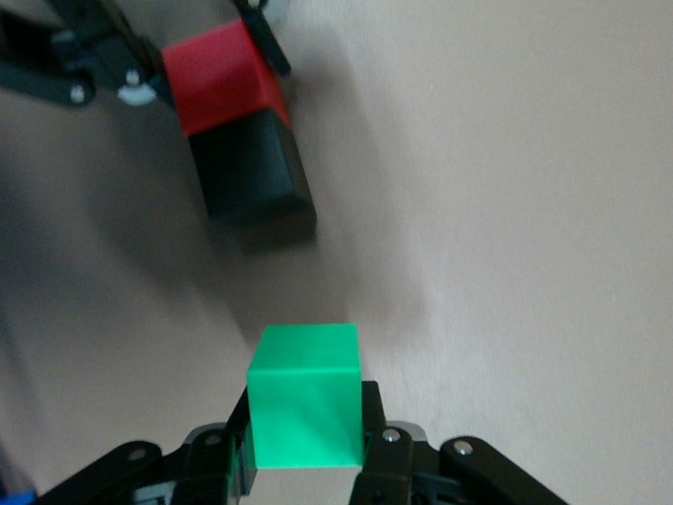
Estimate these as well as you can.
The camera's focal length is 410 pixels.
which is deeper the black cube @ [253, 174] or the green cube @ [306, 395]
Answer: the black cube
